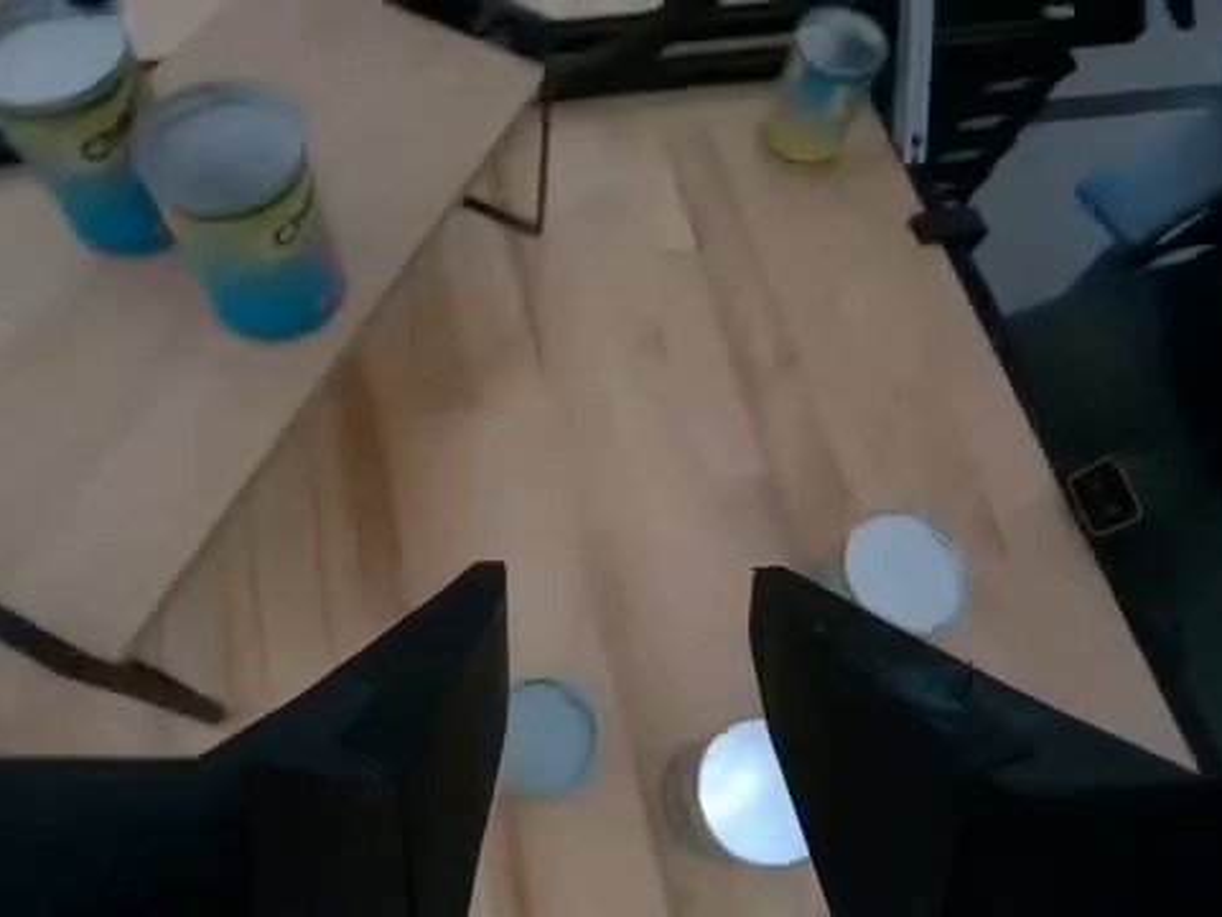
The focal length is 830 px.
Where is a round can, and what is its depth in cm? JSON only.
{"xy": [838, 47], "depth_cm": 59.1}
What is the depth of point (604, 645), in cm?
49.9
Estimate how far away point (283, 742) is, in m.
0.061
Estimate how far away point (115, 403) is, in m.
0.383
